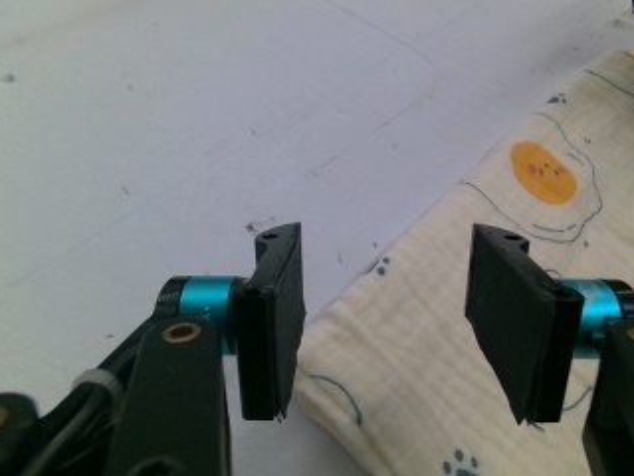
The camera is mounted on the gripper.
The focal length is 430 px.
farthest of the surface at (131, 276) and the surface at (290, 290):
the surface at (131, 276)
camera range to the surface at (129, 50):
9.8 inches
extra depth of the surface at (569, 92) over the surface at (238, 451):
4.3 inches
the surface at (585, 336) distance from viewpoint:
2.8 inches
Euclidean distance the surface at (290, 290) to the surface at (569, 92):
9.5 inches
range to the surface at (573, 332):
2.7 inches
